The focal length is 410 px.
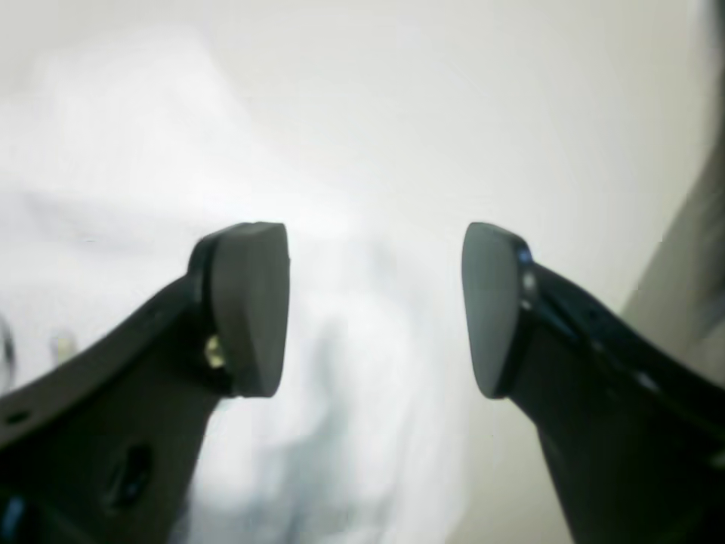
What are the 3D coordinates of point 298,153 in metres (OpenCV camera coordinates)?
(-0.033, -0.062, 0.220)

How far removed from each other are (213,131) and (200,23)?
0.05 m

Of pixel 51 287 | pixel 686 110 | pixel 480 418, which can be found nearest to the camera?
pixel 51 287

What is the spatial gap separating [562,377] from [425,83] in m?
0.23

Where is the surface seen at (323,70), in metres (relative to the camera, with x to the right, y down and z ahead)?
(-0.020, -0.109, 0.227)

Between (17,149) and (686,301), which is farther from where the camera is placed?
(686,301)

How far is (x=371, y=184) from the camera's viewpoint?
0.23 meters

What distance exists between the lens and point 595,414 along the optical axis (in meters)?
0.06

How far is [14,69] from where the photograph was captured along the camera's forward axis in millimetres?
182

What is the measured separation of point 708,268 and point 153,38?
45.1 centimetres

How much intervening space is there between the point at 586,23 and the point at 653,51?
0.08 m

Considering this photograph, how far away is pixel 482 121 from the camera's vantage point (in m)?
0.26

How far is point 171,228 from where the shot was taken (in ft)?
0.64

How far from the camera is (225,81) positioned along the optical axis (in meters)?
0.21

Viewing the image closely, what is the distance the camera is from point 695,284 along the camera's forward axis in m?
0.34

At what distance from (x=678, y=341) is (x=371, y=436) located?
286mm

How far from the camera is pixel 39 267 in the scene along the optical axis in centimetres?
17.8

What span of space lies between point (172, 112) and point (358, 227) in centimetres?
10.3

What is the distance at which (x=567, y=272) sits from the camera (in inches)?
11.15

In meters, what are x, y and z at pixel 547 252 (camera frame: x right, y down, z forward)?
(0.129, -0.013, 0.277)

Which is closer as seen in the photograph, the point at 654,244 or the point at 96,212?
the point at 96,212

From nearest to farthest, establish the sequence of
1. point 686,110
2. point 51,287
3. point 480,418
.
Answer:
point 51,287 < point 480,418 < point 686,110

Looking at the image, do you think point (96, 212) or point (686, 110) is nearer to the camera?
point (96, 212)
